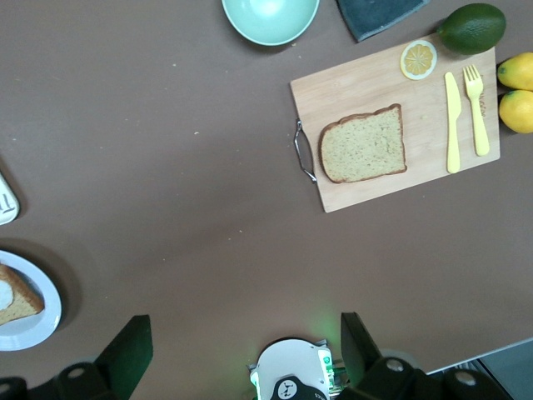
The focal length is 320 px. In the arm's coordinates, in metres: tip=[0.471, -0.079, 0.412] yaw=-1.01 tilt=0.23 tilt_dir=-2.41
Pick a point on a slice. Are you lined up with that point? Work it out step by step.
Slice: at (361, 147)
Where the gripper would land: (249, 155)
Offset right in the image ≈ 0.189 m
Offset up in the image ≈ 0.012 m
Image right, in the arm's axes = (cos(yaw), sin(yaw)) = (cos(-1.01), sin(-1.01)) = (0.532, -0.847)
Image up, in the arm's axes = (-sin(yaw), cos(yaw)) = (0.847, 0.532)
Move = offset right * image right + offset up * image up = 0.189 * (0.532, -0.847) + 0.012 * (0.847, 0.532) = (0.111, -0.154) m
New position = tip + move = (0.471, -0.079) + (0.111, -0.154) = (0.582, -0.233) m
Distance to move = sqrt(0.111^2 + (-0.154)^2) = 0.190 m
Lined up (within 0.02 m)? 0.190 >= 0.02, so no
